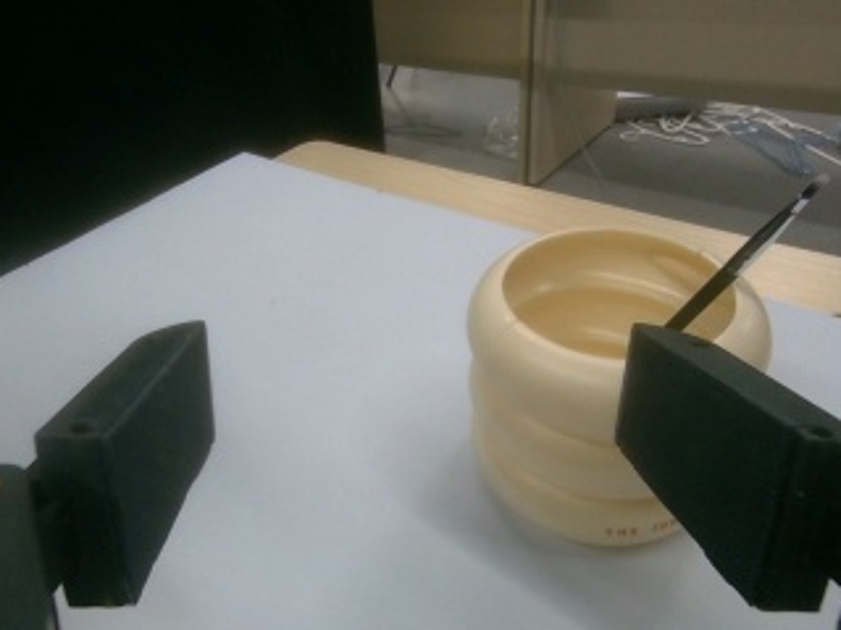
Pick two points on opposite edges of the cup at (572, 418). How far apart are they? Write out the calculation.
Physical size ≈ 12.5 cm
Edge pixels: (554, 532), (603, 229)
Apparent size = √((603 - 554)² + (532 - 229)²) = 307 px
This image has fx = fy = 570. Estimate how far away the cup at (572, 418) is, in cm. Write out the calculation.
Distance = focal length × physical size / apparent size = 570 × 12.5 / 307 = 23.2 cm
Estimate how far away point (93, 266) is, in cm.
47.0
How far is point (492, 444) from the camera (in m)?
0.24
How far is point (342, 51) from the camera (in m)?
1.29
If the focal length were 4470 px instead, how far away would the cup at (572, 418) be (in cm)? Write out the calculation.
Distance = focal length × physical size / apparent size = 4470 × 12.5 / 307 = 182.0 cm
